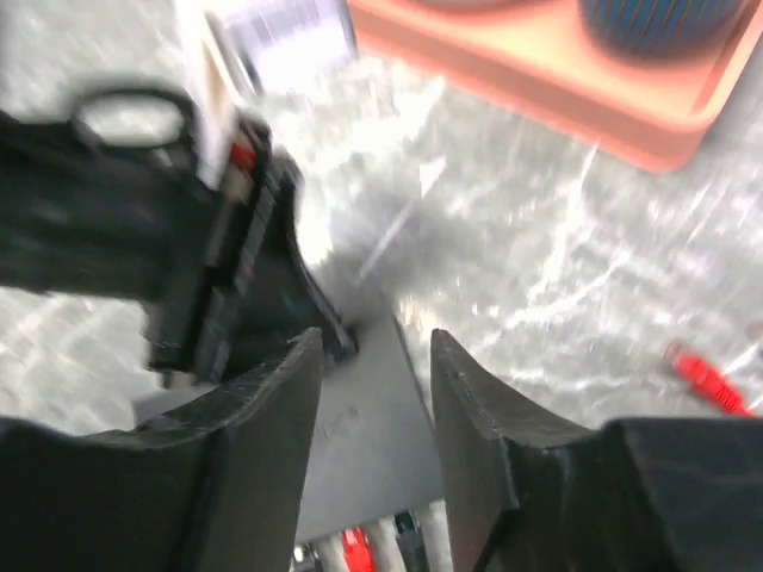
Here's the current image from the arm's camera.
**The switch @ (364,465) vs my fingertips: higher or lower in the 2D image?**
In the 2D image, the switch @ (364,465) appears lower than the fingertips.

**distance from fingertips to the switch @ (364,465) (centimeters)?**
The straight-line distance between the gripper tips and the switch @ (364,465) is 12.3 cm.

